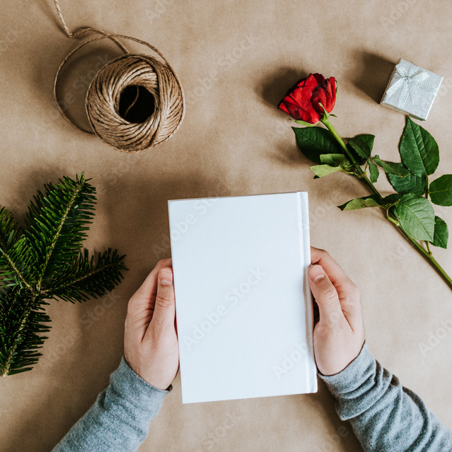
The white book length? I'd guess 187 mm.
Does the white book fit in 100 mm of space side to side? no
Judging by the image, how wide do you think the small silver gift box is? I'd put it at 57 mm.
